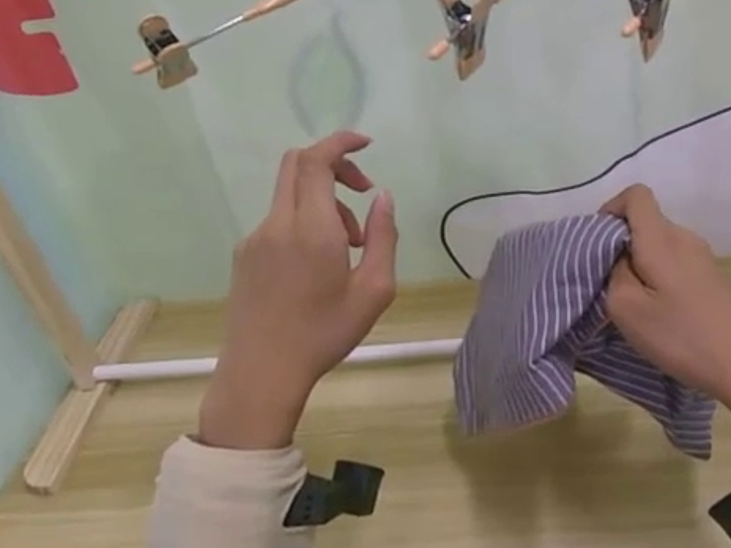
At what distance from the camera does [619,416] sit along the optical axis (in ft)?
1.851

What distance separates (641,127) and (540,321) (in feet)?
0.894

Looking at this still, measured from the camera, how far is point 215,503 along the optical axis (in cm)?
35.9

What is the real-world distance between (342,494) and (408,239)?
355mm

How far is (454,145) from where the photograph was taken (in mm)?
643

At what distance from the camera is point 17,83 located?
2.064ft

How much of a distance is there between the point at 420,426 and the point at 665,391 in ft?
0.703

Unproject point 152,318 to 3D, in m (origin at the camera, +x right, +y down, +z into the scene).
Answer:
(-0.196, 0.043, 0.768)

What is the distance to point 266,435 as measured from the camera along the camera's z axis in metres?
0.370

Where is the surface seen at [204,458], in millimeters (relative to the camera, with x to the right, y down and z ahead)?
(-69, 88, 367)

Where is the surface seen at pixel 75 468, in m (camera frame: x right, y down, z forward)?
(-0.210, 0.155, 0.630)

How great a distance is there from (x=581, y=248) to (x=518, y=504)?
0.717 feet

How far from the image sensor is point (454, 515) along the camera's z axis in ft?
1.765

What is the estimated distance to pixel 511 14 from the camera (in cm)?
56.2

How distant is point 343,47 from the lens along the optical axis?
1.936ft

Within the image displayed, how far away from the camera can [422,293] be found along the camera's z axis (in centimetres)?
74.6
